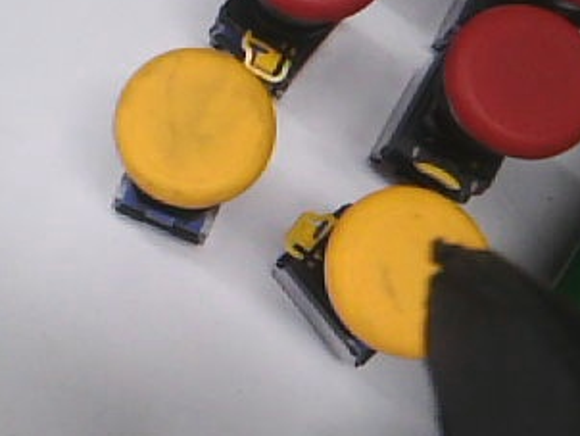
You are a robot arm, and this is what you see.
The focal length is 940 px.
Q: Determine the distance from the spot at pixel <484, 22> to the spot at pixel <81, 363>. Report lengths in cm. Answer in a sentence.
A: It comes to 14.8 cm.
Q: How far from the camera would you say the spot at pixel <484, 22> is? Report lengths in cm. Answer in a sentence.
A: The depth is 23.2 cm.
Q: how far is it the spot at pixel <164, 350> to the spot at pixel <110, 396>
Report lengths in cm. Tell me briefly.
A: Straight line: 2.0 cm.
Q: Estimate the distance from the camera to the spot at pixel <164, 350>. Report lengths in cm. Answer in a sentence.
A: It's 28.2 cm away.
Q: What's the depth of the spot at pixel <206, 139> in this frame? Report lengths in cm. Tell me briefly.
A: 21.6 cm, roughly.
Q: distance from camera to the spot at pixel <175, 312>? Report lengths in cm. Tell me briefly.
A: Close to 28.4 cm.
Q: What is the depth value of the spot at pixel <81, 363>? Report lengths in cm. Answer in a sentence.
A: It's 27.8 cm away.
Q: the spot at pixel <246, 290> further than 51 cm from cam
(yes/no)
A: no
